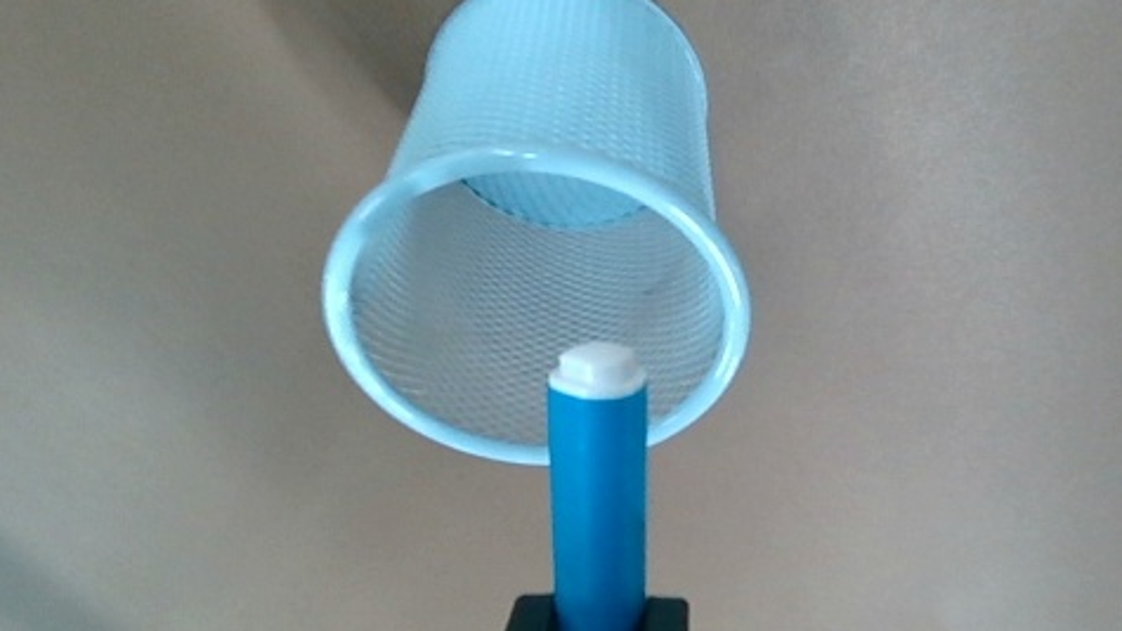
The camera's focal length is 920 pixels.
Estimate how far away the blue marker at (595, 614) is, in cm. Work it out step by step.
Real size ~ 1.2 cm
Edge pixels: (558, 614), (638, 614)
Apparent size = 638 - 558 = 80 px
Distance from the camera = focal length * real size / apparent size = 920 * 1.2 / 80 = 13.8 cm
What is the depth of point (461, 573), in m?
0.42
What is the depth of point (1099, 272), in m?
0.31
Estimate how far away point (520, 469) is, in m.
0.37
